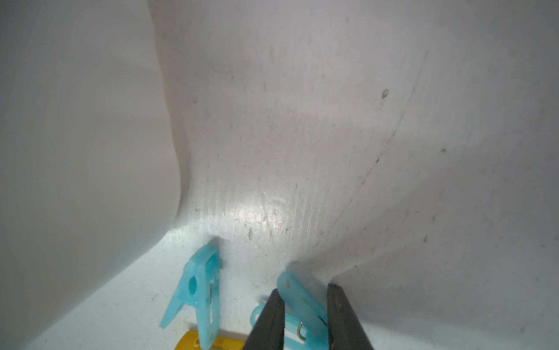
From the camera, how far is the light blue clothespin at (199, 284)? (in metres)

approximately 0.091 m

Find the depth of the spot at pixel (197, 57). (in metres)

approximately 0.074 m

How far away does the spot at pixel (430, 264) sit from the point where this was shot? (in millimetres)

approximately 80 mm

